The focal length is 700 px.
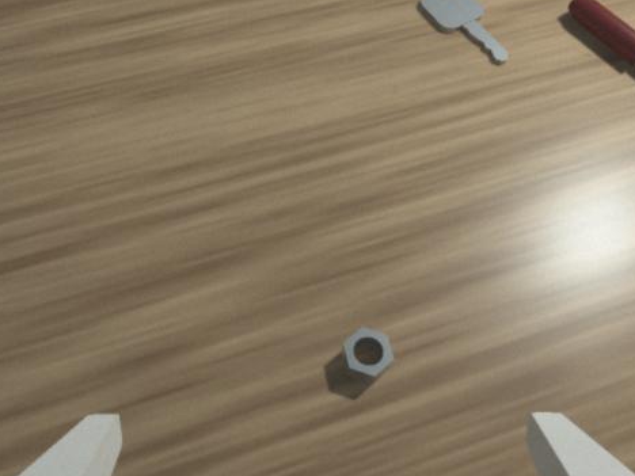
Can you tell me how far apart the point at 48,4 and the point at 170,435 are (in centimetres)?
21.4

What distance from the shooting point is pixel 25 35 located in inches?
12.43

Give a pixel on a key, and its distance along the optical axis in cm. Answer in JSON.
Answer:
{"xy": [460, 16], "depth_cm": 33.4}

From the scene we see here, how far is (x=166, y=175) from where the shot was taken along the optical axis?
28.4cm

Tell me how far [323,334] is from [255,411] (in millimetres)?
37

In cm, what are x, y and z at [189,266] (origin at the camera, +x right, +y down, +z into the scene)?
(-4.9, 1.1, 26.5)

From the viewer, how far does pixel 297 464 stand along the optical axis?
232mm

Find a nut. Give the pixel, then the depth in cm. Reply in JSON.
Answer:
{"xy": [373, 342], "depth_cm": 24.9}

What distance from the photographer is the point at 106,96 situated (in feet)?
0.990

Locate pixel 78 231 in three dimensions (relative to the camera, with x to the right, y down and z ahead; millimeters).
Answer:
(-93, -3, 269)

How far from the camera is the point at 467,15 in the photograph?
33.5cm

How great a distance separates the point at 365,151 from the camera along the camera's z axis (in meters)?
0.296

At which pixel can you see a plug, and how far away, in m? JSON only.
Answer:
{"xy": [618, 35], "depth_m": 0.324}

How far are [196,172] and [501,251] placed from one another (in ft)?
0.415

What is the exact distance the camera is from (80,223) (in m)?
0.271

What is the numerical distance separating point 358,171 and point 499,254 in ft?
0.216

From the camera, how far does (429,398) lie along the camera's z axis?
0.246 m
